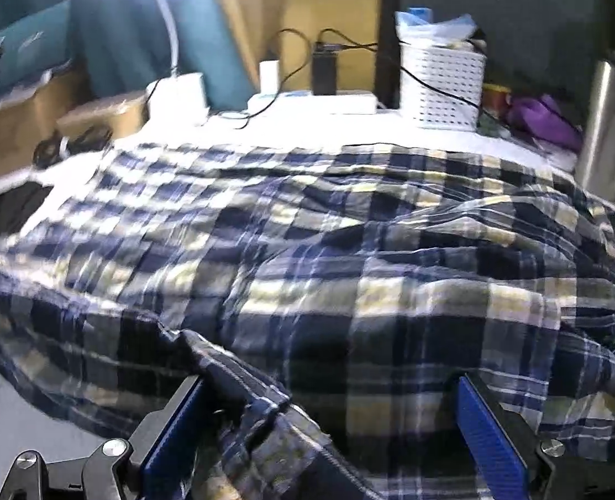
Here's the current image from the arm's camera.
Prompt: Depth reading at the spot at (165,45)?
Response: 44.2 cm

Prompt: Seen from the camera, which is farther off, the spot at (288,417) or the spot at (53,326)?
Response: The spot at (53,326)

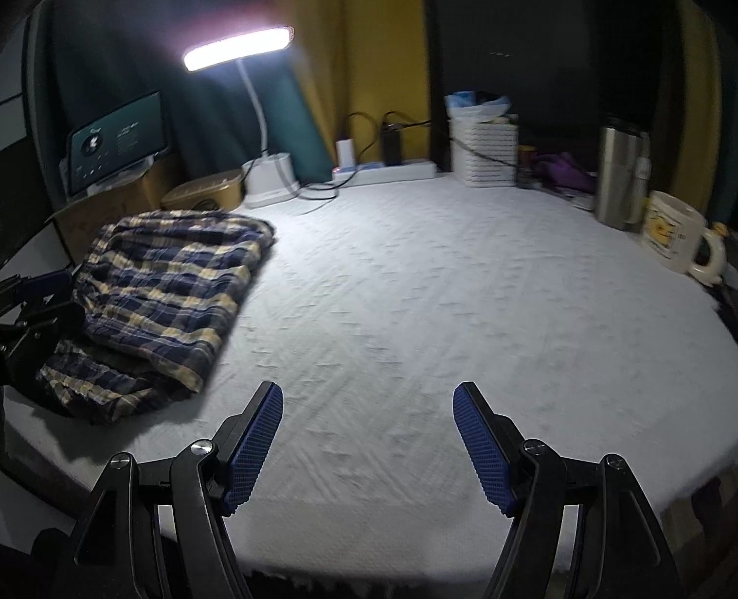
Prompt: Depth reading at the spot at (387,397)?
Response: 18.6 cm

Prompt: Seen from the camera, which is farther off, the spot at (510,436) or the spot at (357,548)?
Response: The spot at (357,548)

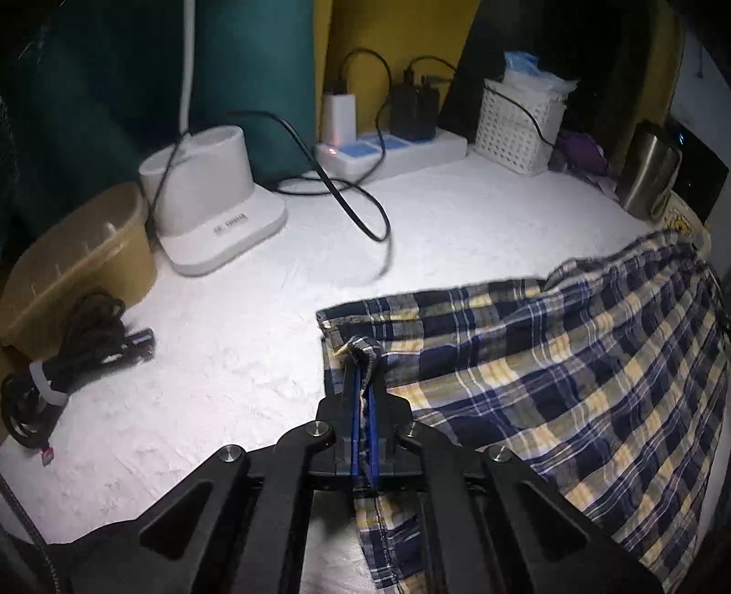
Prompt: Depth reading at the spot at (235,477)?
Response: 5.7 cm

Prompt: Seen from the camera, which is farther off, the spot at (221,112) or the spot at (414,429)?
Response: The spot at (221,112)

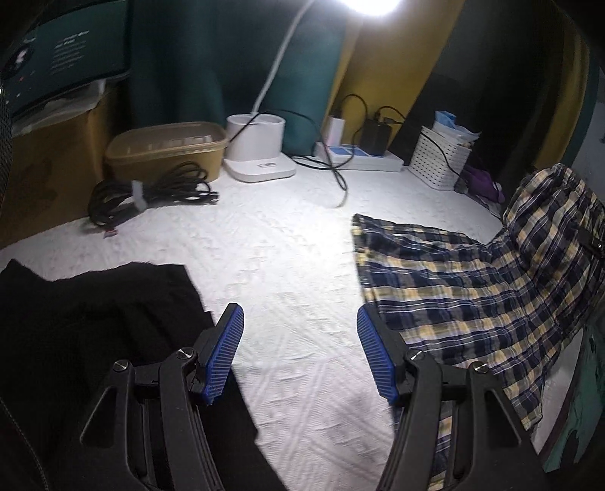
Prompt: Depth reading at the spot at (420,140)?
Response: 41.6 cm

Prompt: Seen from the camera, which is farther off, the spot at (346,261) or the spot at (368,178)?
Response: The spot at (368,178)

